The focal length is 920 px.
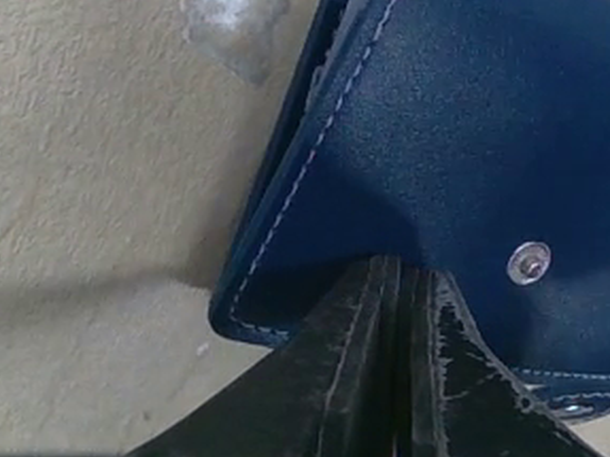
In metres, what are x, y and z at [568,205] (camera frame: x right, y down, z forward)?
(0.047, -0.004, 0.159)

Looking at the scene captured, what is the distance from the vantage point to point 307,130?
5.37 inches

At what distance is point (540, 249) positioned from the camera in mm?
163

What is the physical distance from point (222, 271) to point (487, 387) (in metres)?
0.068

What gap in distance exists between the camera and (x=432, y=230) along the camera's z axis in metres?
0.152

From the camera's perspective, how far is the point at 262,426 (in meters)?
0.086

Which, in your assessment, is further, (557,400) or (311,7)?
(557,400)

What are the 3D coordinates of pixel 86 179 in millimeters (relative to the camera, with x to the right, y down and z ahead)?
(-32, -8, 141)

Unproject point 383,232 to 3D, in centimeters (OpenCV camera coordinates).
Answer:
(1.3, 0.1, 14.9)

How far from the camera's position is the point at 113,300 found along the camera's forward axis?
153mm

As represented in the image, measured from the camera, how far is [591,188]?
0.519 ft

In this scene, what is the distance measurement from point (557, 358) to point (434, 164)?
58mm

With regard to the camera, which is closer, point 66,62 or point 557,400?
point 66,62

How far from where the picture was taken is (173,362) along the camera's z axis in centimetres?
16.4

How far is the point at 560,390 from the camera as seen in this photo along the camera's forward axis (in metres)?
0.185

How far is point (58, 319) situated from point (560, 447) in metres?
0.094

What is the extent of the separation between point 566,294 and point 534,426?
3.67 inches

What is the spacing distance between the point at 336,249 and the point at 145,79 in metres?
0.039

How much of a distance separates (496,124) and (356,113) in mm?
25

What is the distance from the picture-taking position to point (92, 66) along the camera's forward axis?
0.438 feet
